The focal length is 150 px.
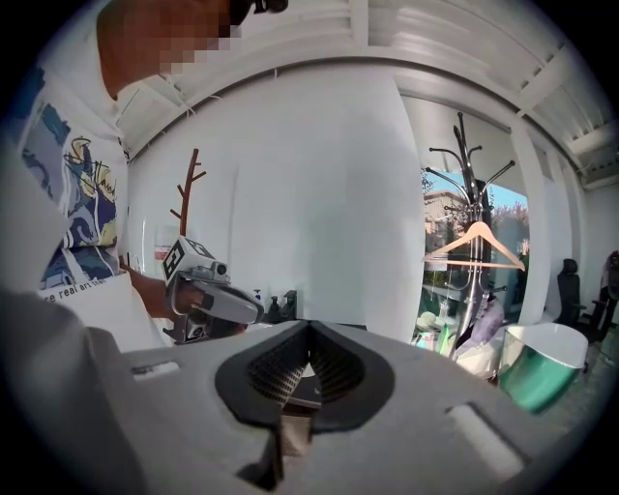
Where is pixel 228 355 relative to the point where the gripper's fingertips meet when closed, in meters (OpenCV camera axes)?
(-0.029, -0.006, -0.056)

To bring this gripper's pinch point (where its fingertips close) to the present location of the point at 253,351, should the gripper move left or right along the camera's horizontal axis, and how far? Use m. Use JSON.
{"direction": "left", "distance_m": 0.020}

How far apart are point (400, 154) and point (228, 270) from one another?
1.288 m

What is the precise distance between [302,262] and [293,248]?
90 millimetres

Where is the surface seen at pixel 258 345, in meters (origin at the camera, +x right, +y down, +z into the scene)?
(-0.027, 0.050, 0.064)

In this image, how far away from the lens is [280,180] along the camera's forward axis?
2.697ft

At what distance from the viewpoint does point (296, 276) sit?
0.802 meters

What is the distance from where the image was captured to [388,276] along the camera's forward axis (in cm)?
70.1

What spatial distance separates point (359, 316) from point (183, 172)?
1.865m

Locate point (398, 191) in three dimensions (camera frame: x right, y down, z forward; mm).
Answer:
(468, -298, 682)

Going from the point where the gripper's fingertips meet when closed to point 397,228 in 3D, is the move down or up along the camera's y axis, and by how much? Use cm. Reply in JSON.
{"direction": "up", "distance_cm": 15.2}

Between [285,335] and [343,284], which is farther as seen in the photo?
[343,284]

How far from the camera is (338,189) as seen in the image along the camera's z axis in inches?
29.59

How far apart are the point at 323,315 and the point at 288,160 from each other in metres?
0.943

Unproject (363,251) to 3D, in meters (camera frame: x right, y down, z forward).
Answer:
(0.268, 0.021, 0.728)

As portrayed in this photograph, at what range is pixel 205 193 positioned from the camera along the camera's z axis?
954mm

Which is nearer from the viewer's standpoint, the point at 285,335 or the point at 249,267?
the point at 285,335

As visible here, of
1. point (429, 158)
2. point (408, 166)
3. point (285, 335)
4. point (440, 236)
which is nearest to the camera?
point (285, 335)

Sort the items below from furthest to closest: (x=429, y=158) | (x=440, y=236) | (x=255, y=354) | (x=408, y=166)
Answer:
(x=440, y=236) → (x=429, y=158) → (x=408, y=166) → (x=255, y=354)

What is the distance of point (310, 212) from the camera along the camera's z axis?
78.3cm

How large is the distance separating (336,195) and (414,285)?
0.641 meters

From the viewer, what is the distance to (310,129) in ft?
2.566

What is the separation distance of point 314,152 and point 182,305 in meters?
0.920

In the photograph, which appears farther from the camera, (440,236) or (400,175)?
(440,236)

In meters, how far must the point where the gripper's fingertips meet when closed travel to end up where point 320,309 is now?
0.733

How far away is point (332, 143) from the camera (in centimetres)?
75.5

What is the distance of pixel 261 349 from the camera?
0.061 m
